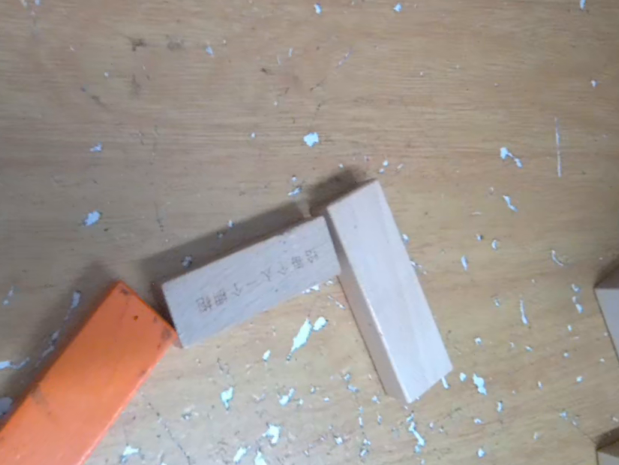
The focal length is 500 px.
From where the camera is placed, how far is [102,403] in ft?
0.53

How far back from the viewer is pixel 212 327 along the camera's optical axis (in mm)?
188

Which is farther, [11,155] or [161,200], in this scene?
[161,200]

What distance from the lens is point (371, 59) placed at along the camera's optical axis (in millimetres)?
253

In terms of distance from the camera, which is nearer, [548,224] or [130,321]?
[130,321]

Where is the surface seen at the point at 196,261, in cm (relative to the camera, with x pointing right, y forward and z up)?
(-4.7, 20.0, -1.1)

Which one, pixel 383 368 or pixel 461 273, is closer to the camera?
pixel 383 368

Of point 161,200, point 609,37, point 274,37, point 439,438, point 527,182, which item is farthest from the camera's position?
point 609,37

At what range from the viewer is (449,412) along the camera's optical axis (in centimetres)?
26.6

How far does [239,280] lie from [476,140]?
156 millimetres

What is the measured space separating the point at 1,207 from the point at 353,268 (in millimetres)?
142

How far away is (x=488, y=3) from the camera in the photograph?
29.8 centimetres

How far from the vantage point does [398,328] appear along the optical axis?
0.771 ft

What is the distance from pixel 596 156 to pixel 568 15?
0.08 meters

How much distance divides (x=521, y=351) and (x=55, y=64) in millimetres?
263

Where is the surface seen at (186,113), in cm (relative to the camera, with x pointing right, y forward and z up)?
(-5.1, 20.1, 4.6)

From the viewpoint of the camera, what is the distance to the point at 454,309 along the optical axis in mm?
272

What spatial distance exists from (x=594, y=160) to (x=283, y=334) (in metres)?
0.22

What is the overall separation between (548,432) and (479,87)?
0.17 m

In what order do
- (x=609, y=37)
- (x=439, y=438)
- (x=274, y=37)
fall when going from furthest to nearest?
1. (x=609, y=37)
2. (x=439, y=438)
3. (x=274, y=37)

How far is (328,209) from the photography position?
0.722ft

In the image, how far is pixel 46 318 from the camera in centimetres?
16.6

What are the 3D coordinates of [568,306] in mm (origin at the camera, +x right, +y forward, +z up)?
(137, 317, -39)
